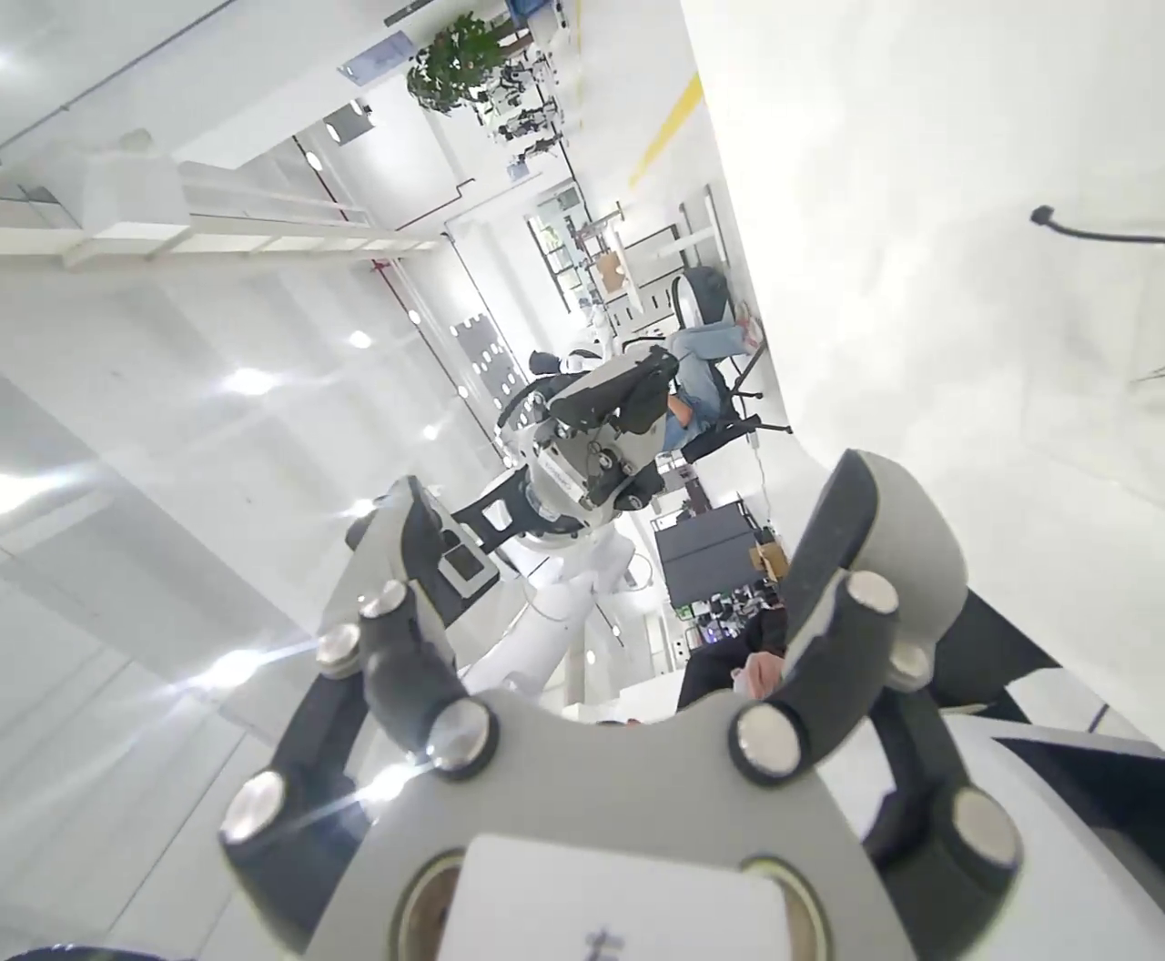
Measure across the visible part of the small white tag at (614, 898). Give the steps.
Real size ≈ 3.6 cm
Edge pixels: (454, 898), (782, 898)
Apparent size = 782 − 454 = 328 px
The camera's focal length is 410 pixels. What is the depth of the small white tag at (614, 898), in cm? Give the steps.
Depth = focal length × real size ÷ apparent size = 410 × 3.6 ÷ 328 = 4.5 cm
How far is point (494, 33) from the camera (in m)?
4.202
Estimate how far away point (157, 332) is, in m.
3.754
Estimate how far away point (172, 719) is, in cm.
299.3
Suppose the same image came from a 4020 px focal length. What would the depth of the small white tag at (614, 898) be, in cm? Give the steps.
Depth = focal length × real size ÷ apparent size = 4020 × 3.6 ÷ 328 = 44.1 cm
